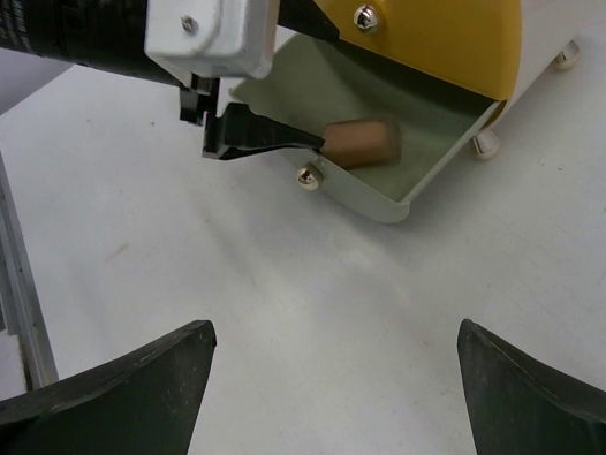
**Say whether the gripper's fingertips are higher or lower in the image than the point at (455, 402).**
Higher.

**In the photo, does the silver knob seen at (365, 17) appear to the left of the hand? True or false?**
False.

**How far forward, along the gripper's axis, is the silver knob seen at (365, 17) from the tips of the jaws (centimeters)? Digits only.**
27.1

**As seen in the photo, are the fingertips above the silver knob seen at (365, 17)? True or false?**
False.

